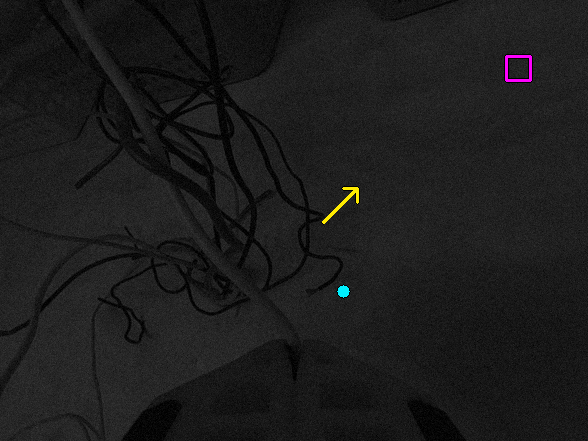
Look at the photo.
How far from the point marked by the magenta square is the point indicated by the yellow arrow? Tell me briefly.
Just about 4.0 inches.
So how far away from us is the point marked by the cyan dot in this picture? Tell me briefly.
7.0 inches, roughly.
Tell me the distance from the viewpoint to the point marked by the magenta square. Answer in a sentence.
I'd estimate 7.2 inches.
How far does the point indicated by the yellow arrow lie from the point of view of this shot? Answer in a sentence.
It's roughly 7.8 inches from the lens.
